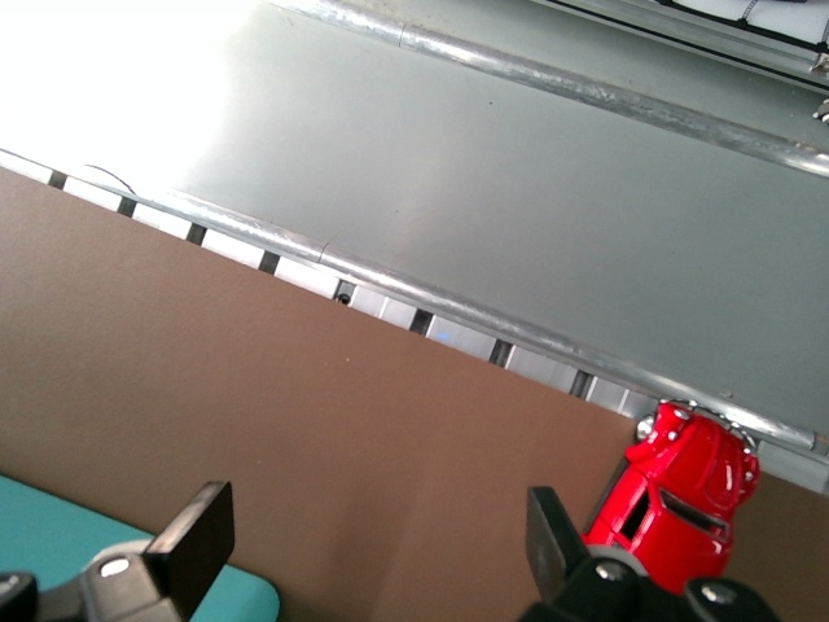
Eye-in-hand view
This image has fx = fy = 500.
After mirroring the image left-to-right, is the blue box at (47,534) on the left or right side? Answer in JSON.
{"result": "right"}
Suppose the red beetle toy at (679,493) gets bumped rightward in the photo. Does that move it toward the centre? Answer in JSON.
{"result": "no"}
